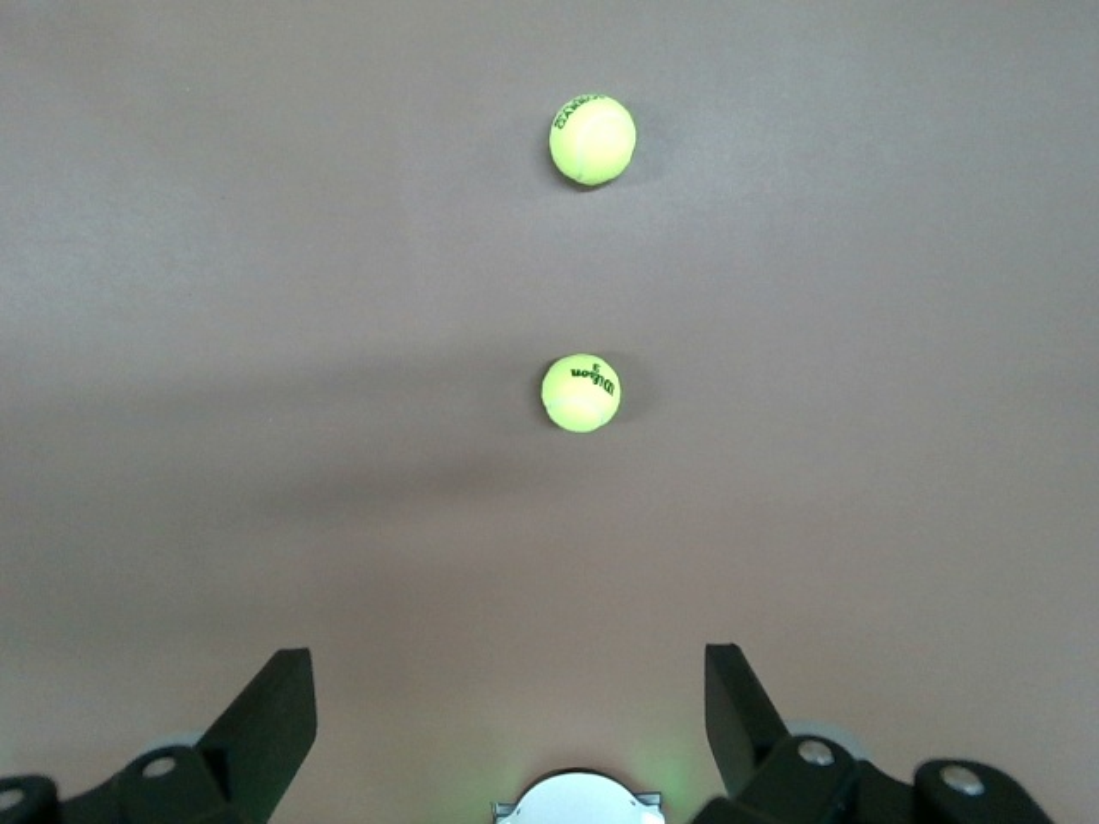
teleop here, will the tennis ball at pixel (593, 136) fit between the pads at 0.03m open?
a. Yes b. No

b

